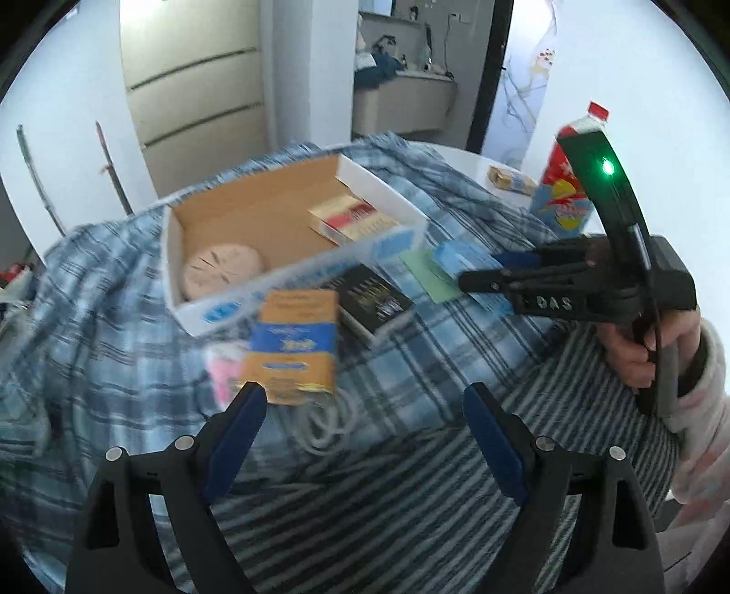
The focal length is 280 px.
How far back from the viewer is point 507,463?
6.6cm

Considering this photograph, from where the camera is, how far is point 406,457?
0.141m

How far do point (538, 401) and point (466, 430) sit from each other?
5.8 centimetres

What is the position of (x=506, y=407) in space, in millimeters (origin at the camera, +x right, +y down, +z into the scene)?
(92, 65, 159)

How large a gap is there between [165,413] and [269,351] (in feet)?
0.344

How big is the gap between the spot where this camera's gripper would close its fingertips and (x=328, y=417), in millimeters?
65

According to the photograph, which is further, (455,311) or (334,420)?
(455,311)

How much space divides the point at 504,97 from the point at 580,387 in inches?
79.70

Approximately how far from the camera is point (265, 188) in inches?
12.58

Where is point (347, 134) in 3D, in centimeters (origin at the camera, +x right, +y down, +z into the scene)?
(-9.4, -92.3, 128.7)

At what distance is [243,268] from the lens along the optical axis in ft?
0.753

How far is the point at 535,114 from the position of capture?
1223mm

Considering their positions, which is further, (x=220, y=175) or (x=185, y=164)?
(x=185, y=164)

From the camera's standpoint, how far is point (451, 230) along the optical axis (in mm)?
313

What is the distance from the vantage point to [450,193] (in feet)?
1.096

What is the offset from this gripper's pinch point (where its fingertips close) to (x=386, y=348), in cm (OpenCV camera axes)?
(1.7, -0.4, 8.2)

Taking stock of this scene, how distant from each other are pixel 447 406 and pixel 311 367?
0.101m

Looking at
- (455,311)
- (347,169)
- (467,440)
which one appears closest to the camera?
(467,440)

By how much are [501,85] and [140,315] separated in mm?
2149

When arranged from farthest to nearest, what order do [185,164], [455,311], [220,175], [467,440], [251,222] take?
[185,164] → [220,175] → [251,222] → [455,311] → [467,440]

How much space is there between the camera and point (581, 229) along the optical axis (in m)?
0.300

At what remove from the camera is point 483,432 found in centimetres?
8.6

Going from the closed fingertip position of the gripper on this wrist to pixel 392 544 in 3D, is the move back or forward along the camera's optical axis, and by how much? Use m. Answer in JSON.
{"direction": "back", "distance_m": 0.025}

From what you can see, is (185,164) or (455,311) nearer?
(455,311)

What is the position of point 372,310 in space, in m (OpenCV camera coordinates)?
(0.006, 0.001, 0.207)

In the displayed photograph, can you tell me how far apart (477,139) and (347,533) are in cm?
223.0

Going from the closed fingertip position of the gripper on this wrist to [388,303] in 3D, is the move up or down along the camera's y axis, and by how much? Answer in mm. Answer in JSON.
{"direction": "up", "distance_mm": 38}
